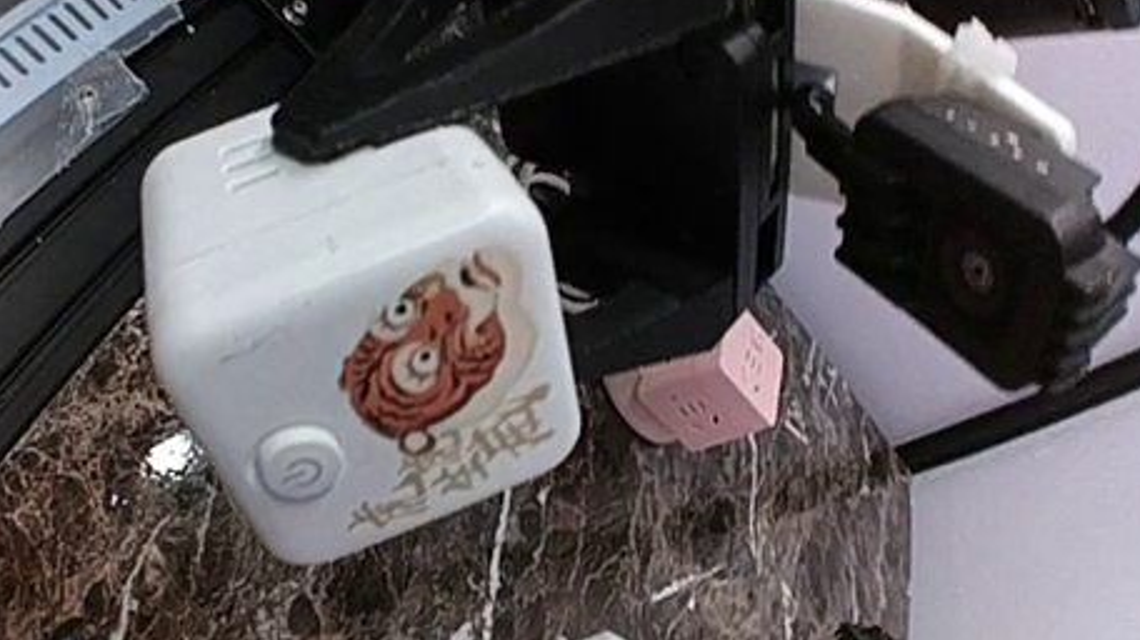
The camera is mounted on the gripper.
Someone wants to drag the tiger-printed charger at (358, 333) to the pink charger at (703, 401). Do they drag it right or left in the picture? Right.
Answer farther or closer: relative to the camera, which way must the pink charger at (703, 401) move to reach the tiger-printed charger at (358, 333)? Closer.
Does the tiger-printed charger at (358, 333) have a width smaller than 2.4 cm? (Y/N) N.
